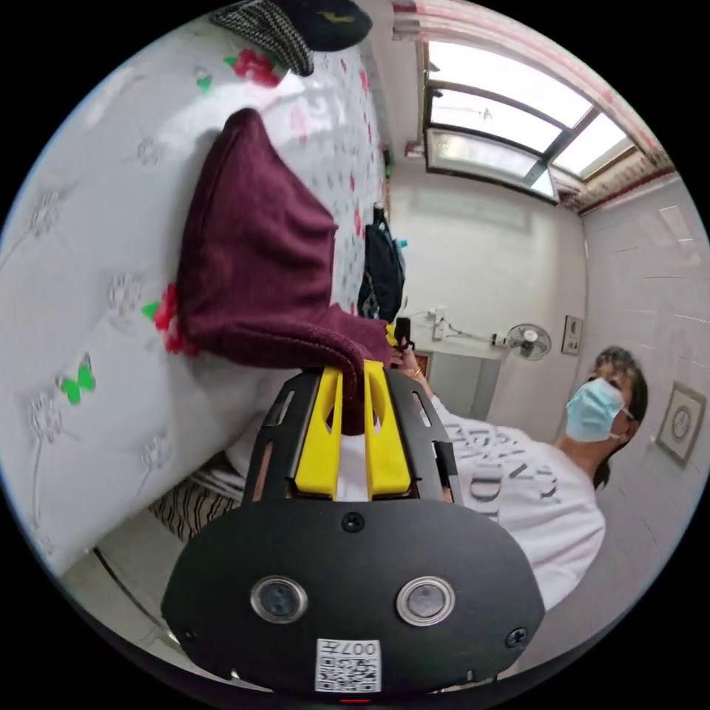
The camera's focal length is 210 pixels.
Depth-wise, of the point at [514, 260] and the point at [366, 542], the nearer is the point at [366, 542].
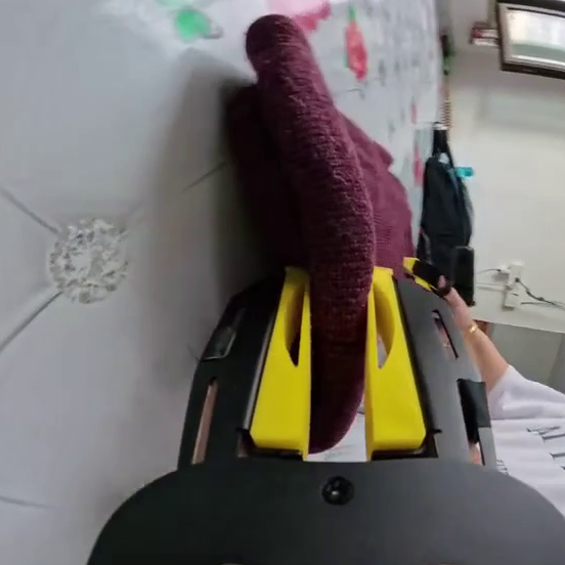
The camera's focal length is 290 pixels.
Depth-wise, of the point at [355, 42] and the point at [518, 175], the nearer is the point at [355, 42].
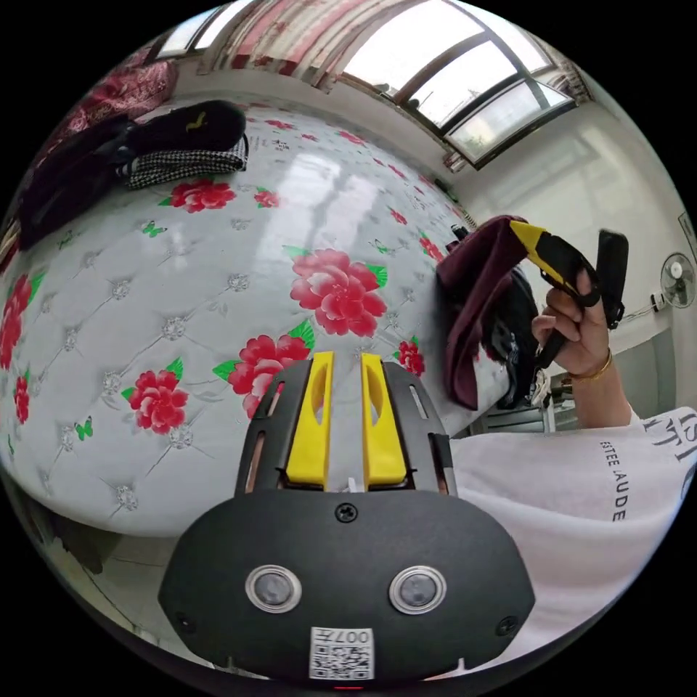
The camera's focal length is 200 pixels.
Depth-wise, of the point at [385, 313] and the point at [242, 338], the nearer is the point at [242, 338].
